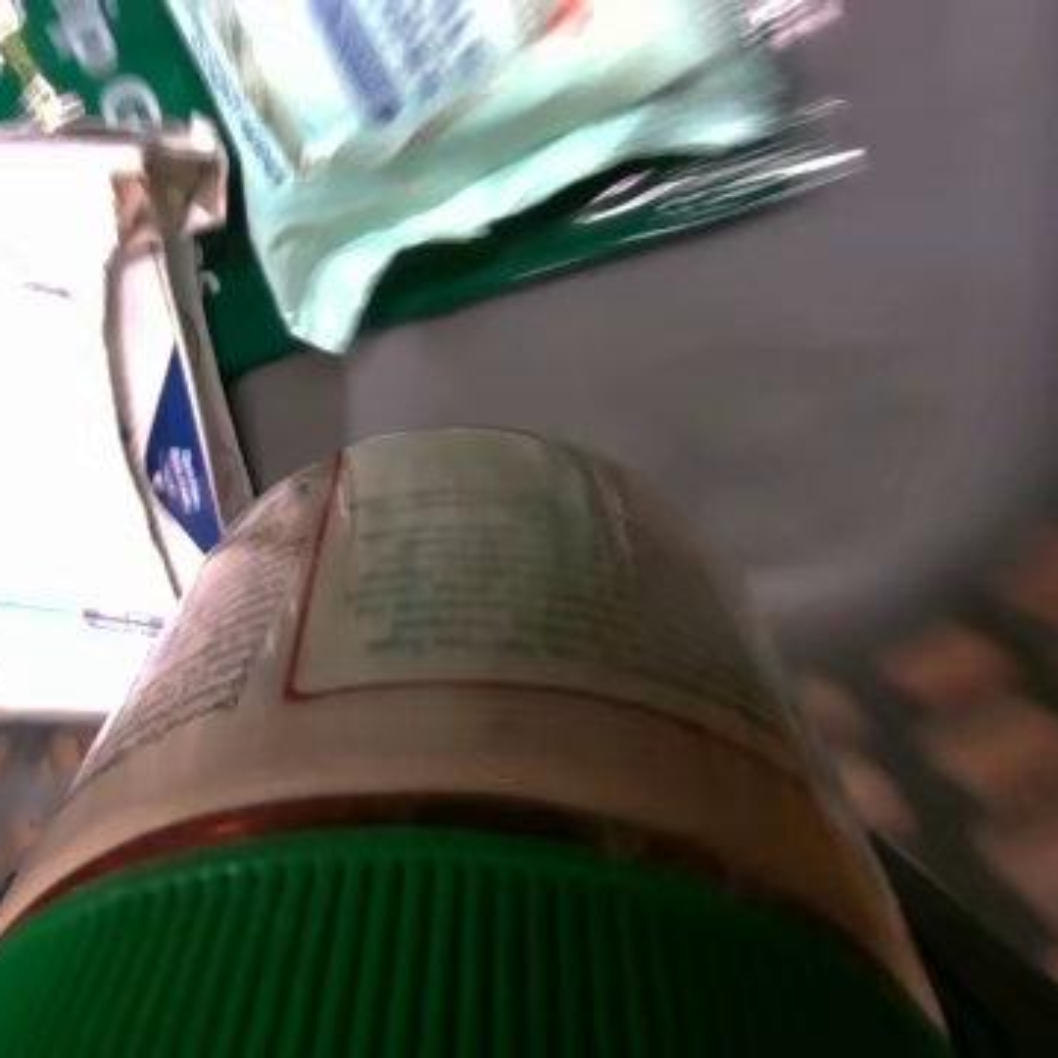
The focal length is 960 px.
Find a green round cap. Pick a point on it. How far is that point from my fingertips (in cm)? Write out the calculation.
Where the fingertips would meet: at (446, 868), depth ~ 9.5 cm
Green round cap: at (357, 941), depth ~ 5.2 cm
Forward = object depth - fingertip depth = 5.2 - 9.5 = -4.3 cm
Right of the fingertips ~ -0.4 cm
Down from the fingertips ~ -1.1 cm
Distance = sqrt(forward**2 + right**2 + down**2) = sqrt((-4.3)**2 + (-0.4)**2 + (-1.1)**2) = 4.5 cm
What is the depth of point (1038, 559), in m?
0.17
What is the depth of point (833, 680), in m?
0.18
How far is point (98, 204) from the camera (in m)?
0.15
